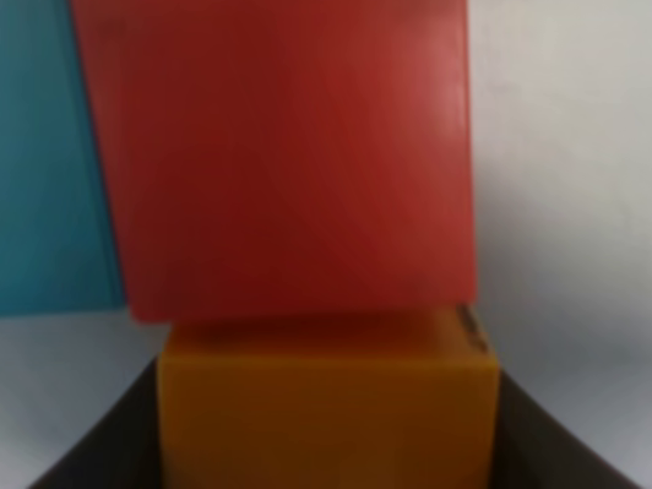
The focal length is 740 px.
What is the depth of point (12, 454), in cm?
14.1
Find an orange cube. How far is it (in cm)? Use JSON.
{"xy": [336, 402], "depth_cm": 9.1}
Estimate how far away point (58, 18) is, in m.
0.084
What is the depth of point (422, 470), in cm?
9.2
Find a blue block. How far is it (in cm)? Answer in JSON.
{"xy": [9, 228], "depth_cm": 9.1}
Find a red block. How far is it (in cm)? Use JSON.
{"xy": [278, 87], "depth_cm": 8.1}
